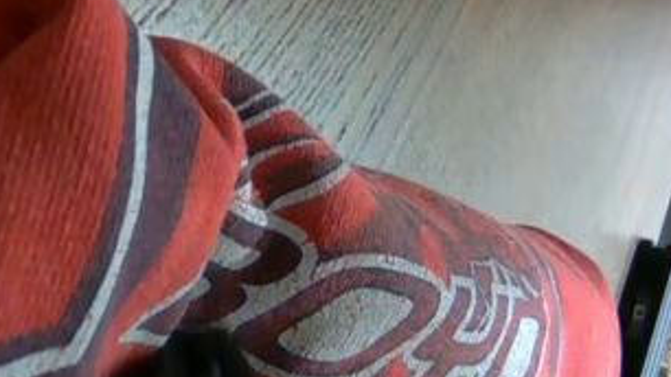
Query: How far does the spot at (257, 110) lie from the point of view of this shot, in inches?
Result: The camera is 3.3 inches from the spot at (257, 110).
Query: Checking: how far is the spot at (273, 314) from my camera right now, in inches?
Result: Depth: 3.4 inches.
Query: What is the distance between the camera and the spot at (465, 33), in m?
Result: 0.193 meters from the camera.
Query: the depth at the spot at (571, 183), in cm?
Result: 31.2 centimeters.
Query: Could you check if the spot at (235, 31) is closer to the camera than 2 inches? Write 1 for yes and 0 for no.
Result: 0
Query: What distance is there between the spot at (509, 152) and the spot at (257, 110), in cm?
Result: Close to 16.8 centimeters.
